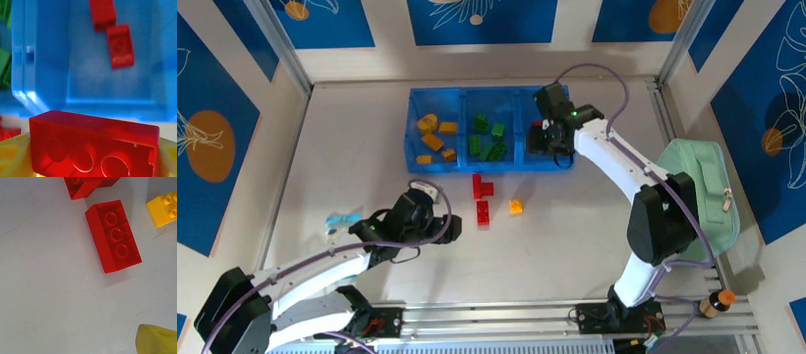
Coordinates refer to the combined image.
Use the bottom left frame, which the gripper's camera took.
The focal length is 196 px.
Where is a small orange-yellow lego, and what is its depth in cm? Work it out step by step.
Position in the image: (167, 208)
Endpoints: (161, 195), (173, 221)
Span in the image = √((173 − 161)² + (221 − 195)²) = 29 px
Real span ≈ 3.1 cm
Distance from the camera = focal length × real span / span in the image = 196 × 3.1 / 29 = 21.0 cm
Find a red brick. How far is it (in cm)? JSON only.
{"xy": [112, 235], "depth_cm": 17.9}
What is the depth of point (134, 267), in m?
0.206
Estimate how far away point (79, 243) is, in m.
0.190
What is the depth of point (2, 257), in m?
0.163
